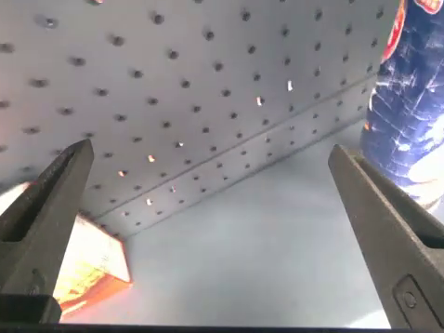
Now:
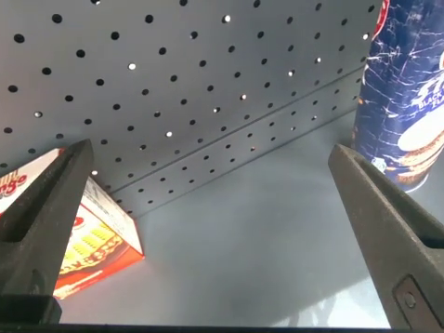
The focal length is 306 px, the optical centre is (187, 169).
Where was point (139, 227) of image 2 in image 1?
[127, 249]
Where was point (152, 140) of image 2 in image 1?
[136, 165]
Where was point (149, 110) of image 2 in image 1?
[128, 135]
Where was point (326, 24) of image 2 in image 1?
[328, 34]
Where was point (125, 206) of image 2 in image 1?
[111, 230]
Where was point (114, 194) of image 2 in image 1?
[98, 219]
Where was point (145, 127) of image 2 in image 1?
[125, 153]
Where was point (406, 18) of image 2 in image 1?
[424, 45]
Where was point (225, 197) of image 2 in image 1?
[217, 218]
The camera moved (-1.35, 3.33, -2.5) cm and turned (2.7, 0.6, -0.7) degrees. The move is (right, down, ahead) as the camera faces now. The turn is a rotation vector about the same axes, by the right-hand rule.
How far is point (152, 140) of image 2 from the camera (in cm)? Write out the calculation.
Same point in image 1: (136, 165)
Lens distortion: small
With the camera's turn undone = (136, 165) rotated by (-2.7, -0.6, 0.7) degrees = (133, 179)
Disparity in y = 179 - 140 = 39 px
Pixels from centre = 179 - 169 = 10 px
Depth = (focal length · move down - pixels from centre · move ahead) / disparity = (306 · 3.33 - 10 · (-2.5)) / 39 = (1018.98 - (-25)) / 39 = 1043.98 / 39 = 26.8 cm
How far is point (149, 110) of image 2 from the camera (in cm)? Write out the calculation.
Same point in image 1: (128, 135)
Lens distortion: small
With the camera's turn undone = (128, 135) rotated by (-2.7, -0.6, 0.7) degrees = (125, 149)
Disparity in y = 149 - 110 = 39 px
Pixels from centre = 149 - 169 = -20 px
Depth = (focal length · move down - pixels from centre · move ahead) / disparity = (306 · 3.33 - (-20) · (-2.5)) / 39 = (1018.98 - 50) / 39 = 968.98 / 39 = 24.8 cm
